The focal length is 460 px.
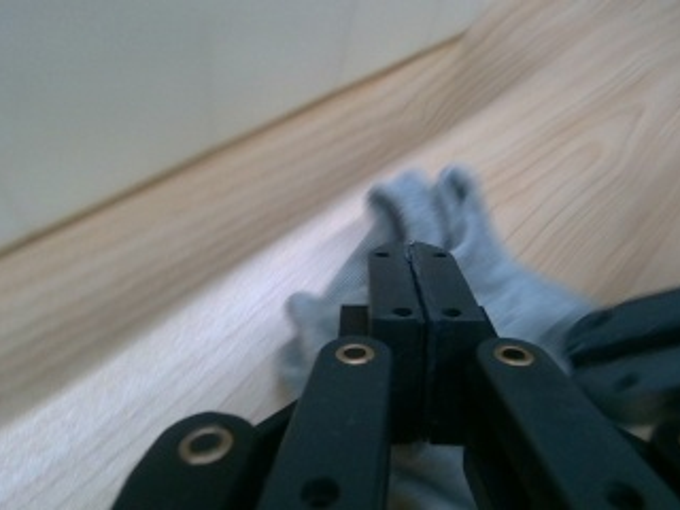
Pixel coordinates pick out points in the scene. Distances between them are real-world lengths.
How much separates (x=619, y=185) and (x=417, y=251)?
0.131m

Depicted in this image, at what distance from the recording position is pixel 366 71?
186mm

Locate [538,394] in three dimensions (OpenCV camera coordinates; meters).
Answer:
(0.026, 0.018, 0.059)

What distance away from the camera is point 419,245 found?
0.344ft

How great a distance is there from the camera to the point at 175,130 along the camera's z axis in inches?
5.35

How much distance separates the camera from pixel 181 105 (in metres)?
0.131

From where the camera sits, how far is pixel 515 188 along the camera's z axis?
0.173 m

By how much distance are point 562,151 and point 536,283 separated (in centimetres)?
8.3

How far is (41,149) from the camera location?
0.363 ft

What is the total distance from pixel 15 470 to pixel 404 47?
0.625 feet

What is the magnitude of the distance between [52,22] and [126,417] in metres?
0.085

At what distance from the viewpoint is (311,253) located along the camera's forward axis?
0.465 feet

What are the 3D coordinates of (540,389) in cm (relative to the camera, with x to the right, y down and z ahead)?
(2.7, 1.8, 6.0)

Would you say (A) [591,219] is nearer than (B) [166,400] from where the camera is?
No

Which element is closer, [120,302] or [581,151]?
[120,302]

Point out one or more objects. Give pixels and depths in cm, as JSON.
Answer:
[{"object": "sock", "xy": [504, 281], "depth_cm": 12.9}]

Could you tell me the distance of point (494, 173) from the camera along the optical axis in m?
0.176
